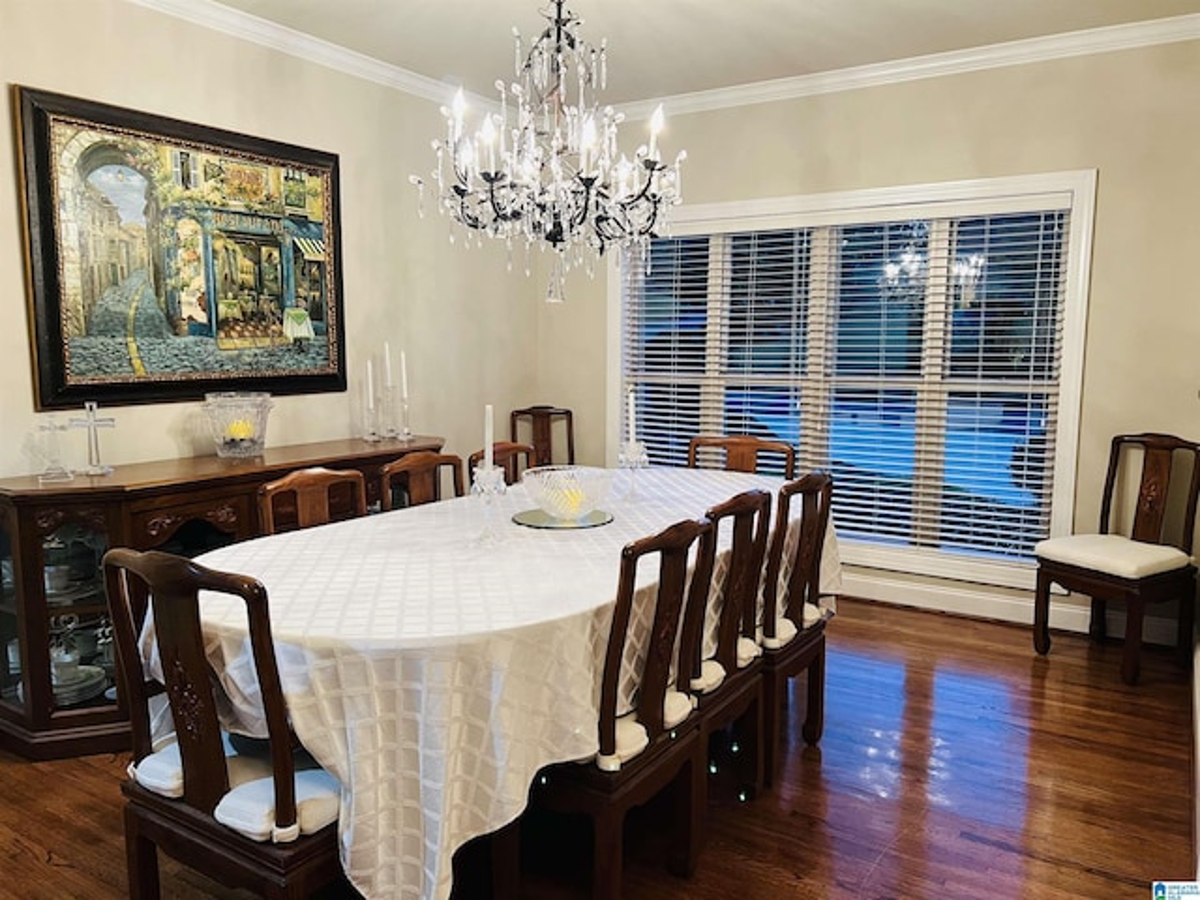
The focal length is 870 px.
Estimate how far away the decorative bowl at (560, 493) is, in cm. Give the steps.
Opposite edges: (524, 489), (610, 489)
Actual span ≈ 28.2 cm
Span in the image = 610 - 524 = 86 px
Distance = focal length × actual span / span in the image = 870 × 28.2 / 86 = 285.3 cm
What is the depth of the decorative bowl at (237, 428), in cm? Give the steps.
Opposite edges: (203, 406), (272, 406)
Actual span ≈ 28.3 cm
Span in the image = 272 - 203 = 69 px
Distance = focal length × actual span / span in the image = 870 × 28.3 / 69 = 356.8 cm
